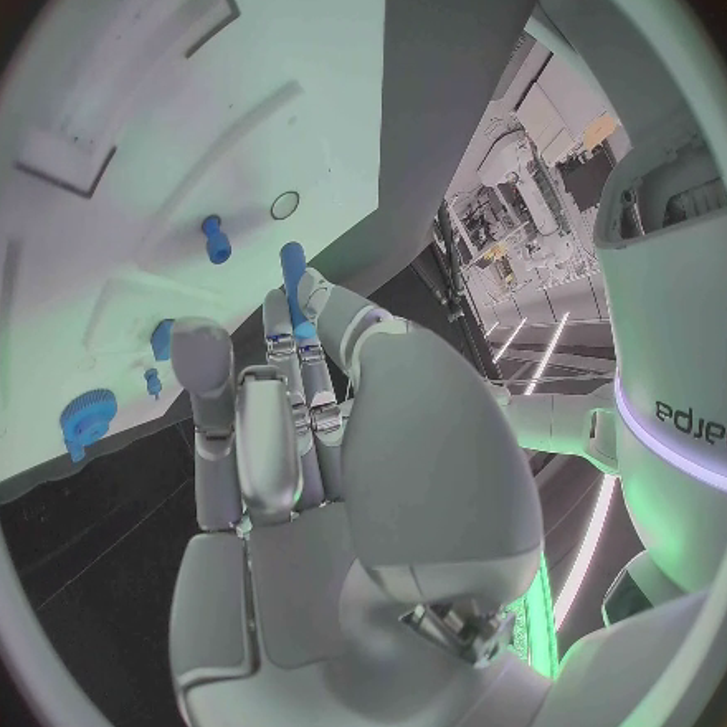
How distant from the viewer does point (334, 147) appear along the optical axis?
0.123 metres

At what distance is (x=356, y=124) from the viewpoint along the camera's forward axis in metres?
0.115

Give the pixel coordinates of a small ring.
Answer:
[286,204]

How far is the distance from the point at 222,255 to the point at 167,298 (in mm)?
62

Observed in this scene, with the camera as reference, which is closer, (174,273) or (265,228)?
(174,273)

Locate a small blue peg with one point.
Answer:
[294,276]

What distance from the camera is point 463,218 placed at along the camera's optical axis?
9.720 feet

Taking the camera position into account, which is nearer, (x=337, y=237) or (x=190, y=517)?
(x=337, y=237)

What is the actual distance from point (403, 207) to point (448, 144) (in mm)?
97

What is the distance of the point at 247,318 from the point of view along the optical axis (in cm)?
24.4

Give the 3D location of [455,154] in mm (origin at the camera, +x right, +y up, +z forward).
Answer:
(116, 213, 222)

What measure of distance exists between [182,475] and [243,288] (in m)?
0.847

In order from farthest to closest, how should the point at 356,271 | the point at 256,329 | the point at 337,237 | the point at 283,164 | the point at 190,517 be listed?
the point at 190,517 → the point at 356,271 → the point at 256,329 → the point at 337,237 → the point at 283,164

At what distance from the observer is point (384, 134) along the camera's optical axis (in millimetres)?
138

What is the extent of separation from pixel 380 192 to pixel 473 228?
3.540 m

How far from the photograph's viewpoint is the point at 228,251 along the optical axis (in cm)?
10.4

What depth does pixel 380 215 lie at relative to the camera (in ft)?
0.857

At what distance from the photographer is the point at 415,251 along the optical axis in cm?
57.1

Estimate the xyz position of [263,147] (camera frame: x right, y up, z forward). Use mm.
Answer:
(-52, 90, 89)
